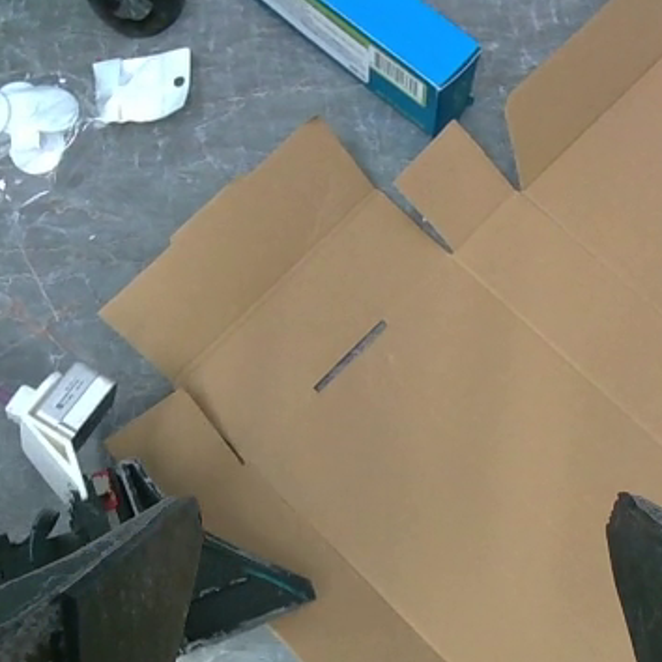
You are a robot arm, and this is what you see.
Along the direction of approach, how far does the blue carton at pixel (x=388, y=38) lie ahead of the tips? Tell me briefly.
The blue carton: 0.369 metres.
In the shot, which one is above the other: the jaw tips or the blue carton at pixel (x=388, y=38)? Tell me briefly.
In the shot, the blue carton at pixel (x=388, y=38) is above the jaw tips.
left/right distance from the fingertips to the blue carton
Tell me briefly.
0.007 metres left, roughly.
